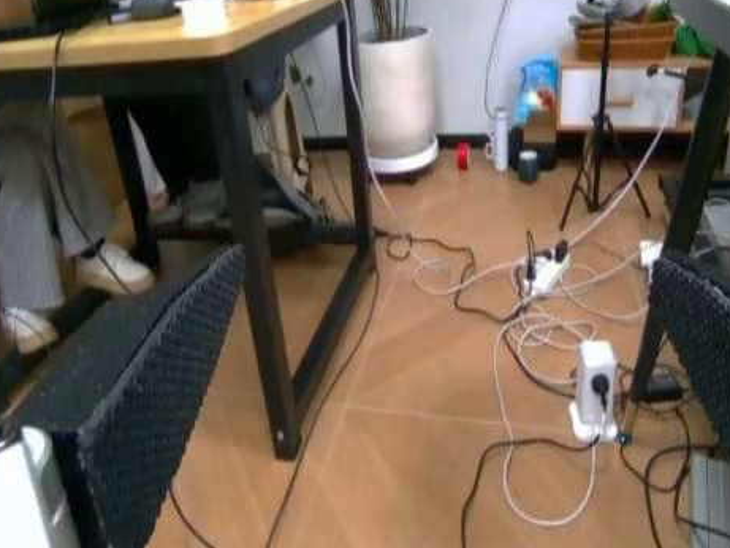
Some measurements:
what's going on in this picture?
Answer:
it's an indoor room with a wooden-topped table, someone sitting on the left, and lots of black and white cables running across a brown floor.
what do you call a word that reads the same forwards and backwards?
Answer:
it's called a palindrome, like 'level'.
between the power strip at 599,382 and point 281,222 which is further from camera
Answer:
point 281,222
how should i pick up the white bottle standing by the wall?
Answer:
grip it around the middle of its body and lift it straight up so it doesn't tip over.
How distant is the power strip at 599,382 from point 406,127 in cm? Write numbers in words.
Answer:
one hundred thirty-nine centimetres
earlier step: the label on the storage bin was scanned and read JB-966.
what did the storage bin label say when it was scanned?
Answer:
JB-966
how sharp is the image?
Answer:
a bit soft and grainy
